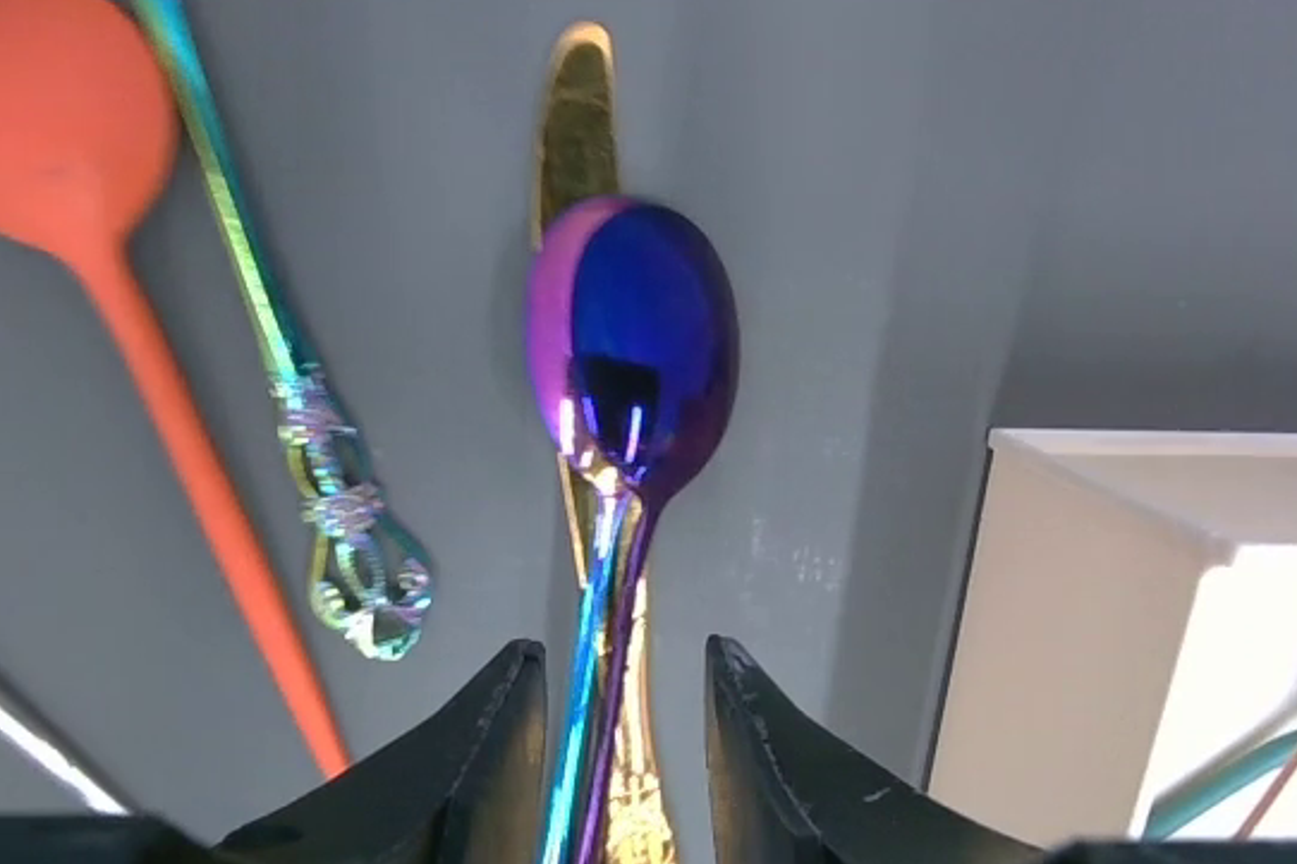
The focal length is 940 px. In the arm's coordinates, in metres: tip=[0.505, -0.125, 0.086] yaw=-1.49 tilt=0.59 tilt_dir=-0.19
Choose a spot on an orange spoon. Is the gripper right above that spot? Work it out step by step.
Orange spoon: at (41, 108)
Going straight down, the gripper lands at: (585, 568)
Error right in the picture: about -0.088 m
Error up in the picture: about 0.085 m
Picture right, in the arm's axes = (cos(yaw), sin(yaw)) = (cos(-1.49), sin(-1.49)) = (0.081, -0.997)
Picture up, in the arm's axes = (-sin(yaw), cos(yaw)) = (0.997, 0.081)
Move = error right * picture right + error up * picture up = -0.088 * (0.081, -0.997) + 0.085 * (0.997, 0.081) = (0.078, 0.095) m
New position = tip + move = (0.505, -0.125) + (0.078, 0.095) = (0.583, -0.030) m
Distance to move = sqrt(0.078^2 + 0.095^2) = 0.123 m
Lined up (within 0.02 m)? 0.123 >= 0.02, so no
